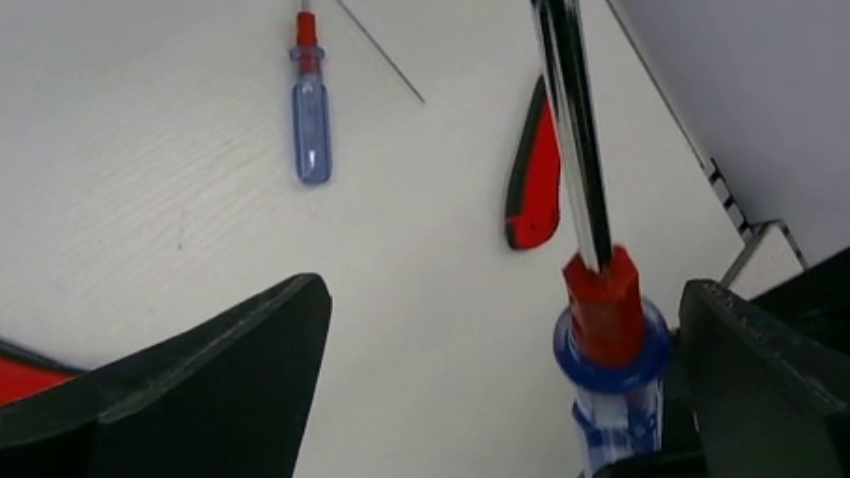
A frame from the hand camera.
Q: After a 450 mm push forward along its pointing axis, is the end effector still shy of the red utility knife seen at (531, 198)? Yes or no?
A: no
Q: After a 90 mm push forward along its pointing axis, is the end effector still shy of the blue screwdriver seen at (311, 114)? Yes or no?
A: yes
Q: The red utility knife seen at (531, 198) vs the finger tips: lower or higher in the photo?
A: The red utility knife seen at (531, 198) is higher in the photo.
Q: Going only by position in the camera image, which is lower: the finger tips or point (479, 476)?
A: Point (479, 476) is lower in the camera image.
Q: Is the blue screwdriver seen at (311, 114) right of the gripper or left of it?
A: For the blue screwdriver seen at (311, 114), it's left.
